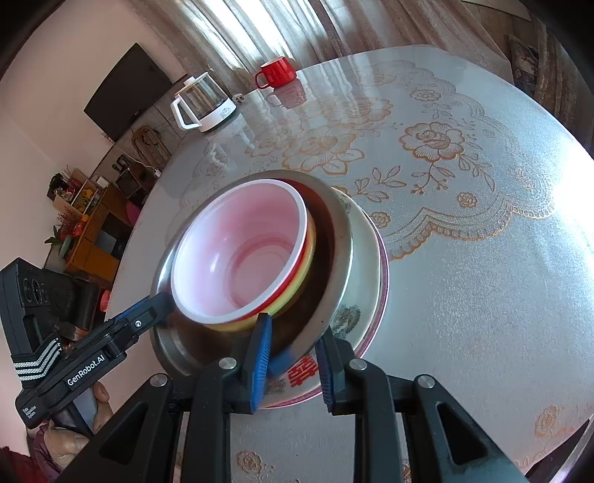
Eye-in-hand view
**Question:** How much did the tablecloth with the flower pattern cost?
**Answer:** The photo doesn't show what the tablecloth cost.

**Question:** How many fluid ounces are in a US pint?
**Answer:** 16 fluid ounces.

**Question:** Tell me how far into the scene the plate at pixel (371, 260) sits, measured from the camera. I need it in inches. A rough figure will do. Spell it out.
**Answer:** Six inches.

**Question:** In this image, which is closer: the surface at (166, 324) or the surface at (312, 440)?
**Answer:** The surface at (312, 440).

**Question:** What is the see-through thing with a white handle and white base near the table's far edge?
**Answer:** It looks like a glass electric kettle.

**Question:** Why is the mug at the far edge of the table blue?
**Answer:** It's actually red.

